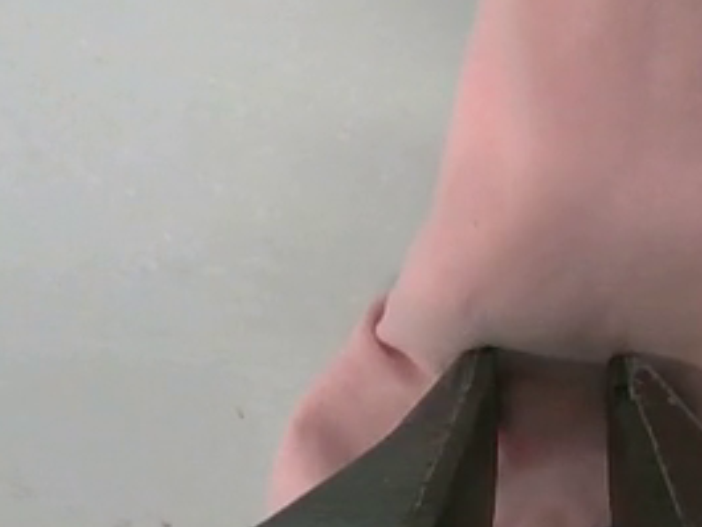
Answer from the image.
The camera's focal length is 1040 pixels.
in the picture how much farther away the spot at pixel (120, 268) is than the spot at pixel (467, 96)
(in millimeters) Tell me briefly. Answer: About 26 millimetres.
I'd like the distance from the camera to the spot at pixel (160, 308). (in millimeters) Tell me briefly. Answer: Roughly 166 millimetres.
Would you say the spot at pixel (260, 417) sits under 350 millimetres away from the camera? Answer: yes
Give an estimate of the distance between the spot at pixel (385, 165) and the spot at pixel (160, 308). (in millimeters) Tell me briefly. Answer: Around 41 millimetres, point to point.
What is the depth value of the spot at pixel (6, 319)? (in millimeters) Tell me briefly. Answer: About 170 millimetres.
Could you estimate how far the spot at pixel (385, 165) is from the camera? (in millimeters) Tell me briefly. Answer: The depth is 154 millimetres.
From the camera, how far is the spot at pixel (120, 374)? (in millimeters) Tell me briefly. Answer: Approximately 170 millimetres.
